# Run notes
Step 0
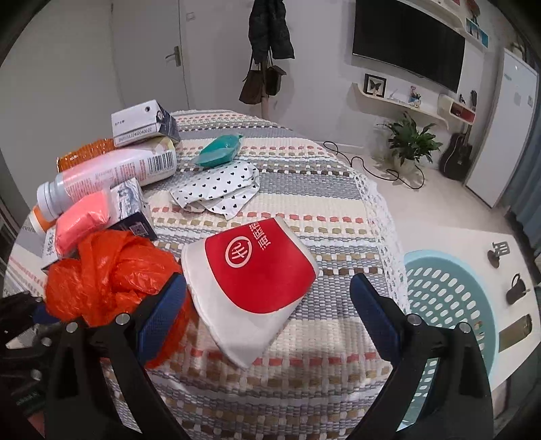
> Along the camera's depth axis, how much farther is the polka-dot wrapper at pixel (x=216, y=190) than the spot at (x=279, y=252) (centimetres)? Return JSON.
{"estimate_cm": 7.7}
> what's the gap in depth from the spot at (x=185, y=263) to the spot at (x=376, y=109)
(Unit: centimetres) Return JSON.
{"estimate_cm": 129.8}
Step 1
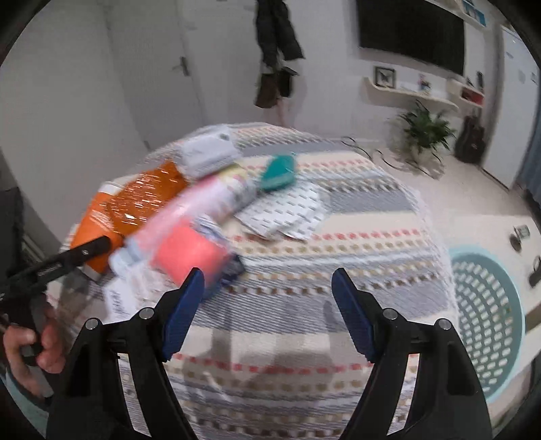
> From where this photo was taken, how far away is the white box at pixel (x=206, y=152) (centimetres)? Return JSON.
{"estimate_cm": 18.9}
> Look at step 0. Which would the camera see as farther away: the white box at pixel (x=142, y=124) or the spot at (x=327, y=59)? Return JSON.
{"estimate": "spot at (x=327, y=59)"}
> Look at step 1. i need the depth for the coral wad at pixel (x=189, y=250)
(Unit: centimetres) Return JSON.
{"estimate_cm": 15.4}
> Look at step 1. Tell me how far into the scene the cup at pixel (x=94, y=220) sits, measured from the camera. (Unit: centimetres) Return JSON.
{"estimate_cm": 18.4}
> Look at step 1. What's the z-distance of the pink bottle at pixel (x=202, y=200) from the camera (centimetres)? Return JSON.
{"estimate_cm": 20.1}
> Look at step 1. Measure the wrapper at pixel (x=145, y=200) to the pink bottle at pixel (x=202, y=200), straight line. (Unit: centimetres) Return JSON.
{"estimate_cm": 7.6}
